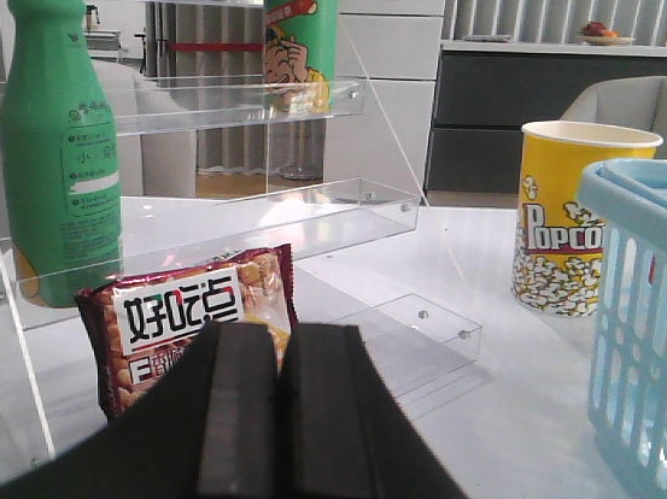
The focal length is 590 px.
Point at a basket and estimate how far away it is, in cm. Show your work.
Position in the image: (631, 320)
Edges: (622, 158), (622, 481)
Size in the image = 481 - 158 = 323 px
Real size: about 20.5 cm
Depth = focal length * real size / size in the image = 590 * 20.5 / 323 = 37.4 cm
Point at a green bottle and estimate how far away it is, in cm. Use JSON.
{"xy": [57, 151], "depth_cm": 33.2}
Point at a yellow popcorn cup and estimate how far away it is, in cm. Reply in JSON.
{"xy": [571, 223], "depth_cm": 55.4}
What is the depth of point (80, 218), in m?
0.347
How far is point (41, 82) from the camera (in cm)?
32.7
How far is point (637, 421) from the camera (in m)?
0.355
